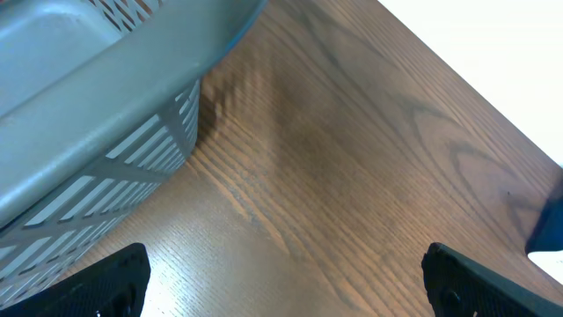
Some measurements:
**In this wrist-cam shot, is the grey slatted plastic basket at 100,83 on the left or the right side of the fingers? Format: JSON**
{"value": "left"}

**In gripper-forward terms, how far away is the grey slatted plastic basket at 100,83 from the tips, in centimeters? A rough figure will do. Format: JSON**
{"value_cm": 1}

